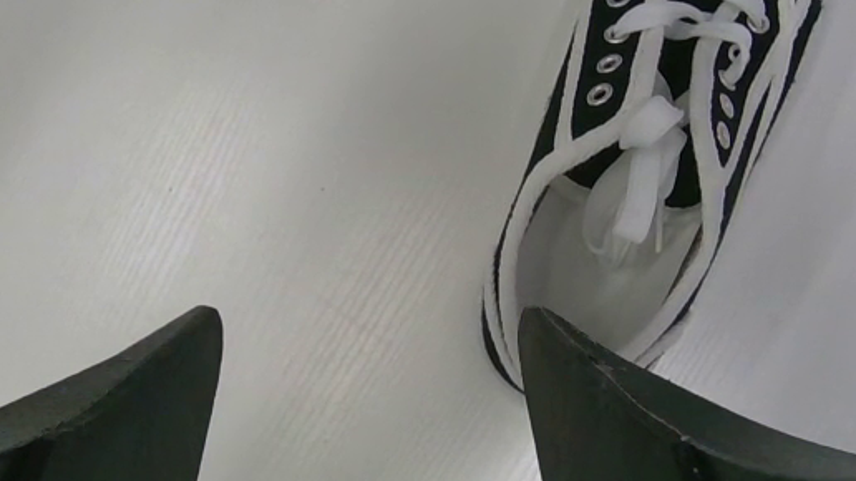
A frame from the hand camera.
Q: is it lined up with the black-and-white shoe located at <695, 4> within 2 in or not
Write 1 for yes and 0 for no.
A: 0
Q: What's the depth of the black-and-white shoe located at <695, 4> in this frame, in inches? A rough figure will do.
A: 9 in
